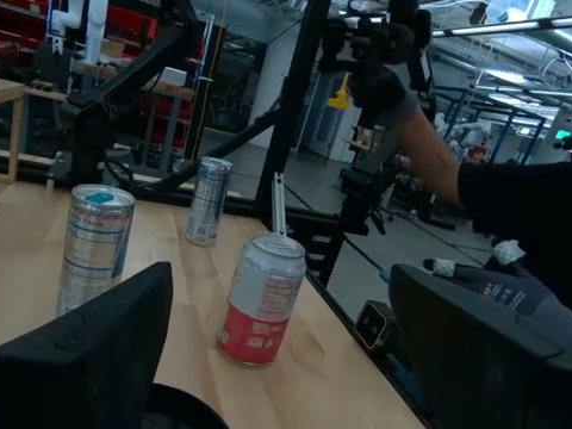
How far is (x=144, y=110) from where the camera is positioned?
3.391 m

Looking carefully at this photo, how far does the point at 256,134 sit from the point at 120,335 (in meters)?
0.734

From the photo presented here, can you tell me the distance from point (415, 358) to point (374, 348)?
38.6 cm

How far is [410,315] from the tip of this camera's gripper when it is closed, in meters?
0.032

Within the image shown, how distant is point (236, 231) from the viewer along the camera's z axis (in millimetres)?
734

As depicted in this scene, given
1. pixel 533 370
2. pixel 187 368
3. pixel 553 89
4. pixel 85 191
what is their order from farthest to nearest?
pixel 553 89 > pixel 187 368 > pixel 85 191 > pixel 533 370

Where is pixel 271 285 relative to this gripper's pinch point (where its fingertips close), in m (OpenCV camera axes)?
(-0.015, 0.044, 0.237)

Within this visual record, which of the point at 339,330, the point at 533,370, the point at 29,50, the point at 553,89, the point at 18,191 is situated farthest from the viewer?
the point at 553,89

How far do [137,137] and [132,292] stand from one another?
3.677 m

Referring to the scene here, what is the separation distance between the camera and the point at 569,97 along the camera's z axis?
4.658 m

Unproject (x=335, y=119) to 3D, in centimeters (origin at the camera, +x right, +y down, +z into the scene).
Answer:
(60.6, -118.0, 488.9)

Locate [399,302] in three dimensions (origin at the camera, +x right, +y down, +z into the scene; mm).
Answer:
(30, 23, 105)

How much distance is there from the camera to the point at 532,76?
15.648 feet

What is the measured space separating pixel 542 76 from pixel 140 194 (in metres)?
5.394

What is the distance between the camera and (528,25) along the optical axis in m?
3.836

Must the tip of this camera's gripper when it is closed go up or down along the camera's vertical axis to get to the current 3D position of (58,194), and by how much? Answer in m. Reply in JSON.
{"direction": "up", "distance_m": 0.055}

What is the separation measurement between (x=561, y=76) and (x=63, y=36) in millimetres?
5197

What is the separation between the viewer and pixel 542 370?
2.44 inches

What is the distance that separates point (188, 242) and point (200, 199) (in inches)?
2.97

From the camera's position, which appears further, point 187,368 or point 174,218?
point 174,218

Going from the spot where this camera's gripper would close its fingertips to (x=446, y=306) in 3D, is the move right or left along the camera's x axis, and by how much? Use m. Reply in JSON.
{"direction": "right", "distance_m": 0.033}

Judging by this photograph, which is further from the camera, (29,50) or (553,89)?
(553,89)

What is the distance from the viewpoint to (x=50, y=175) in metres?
0.660

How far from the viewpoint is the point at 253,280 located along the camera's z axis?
349 mm

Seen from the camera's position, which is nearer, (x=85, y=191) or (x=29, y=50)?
(x=85, y=191)

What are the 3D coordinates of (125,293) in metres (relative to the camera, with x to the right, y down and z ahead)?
(-0.034, 0.017, 0.079)

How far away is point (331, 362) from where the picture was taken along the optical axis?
0.428m
